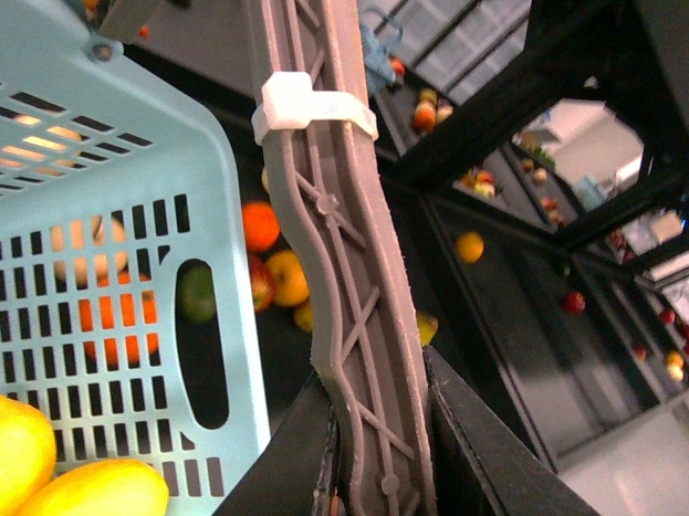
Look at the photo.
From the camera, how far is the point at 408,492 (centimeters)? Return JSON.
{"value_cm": 7.2}
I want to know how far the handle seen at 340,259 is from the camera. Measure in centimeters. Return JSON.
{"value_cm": 7.4}
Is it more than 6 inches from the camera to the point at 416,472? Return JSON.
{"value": false}
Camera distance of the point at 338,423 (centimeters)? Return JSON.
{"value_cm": 7.2}
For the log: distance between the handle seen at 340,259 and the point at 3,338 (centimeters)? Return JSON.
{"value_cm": 29.5}
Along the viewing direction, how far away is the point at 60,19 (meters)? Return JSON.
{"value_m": 0.146}
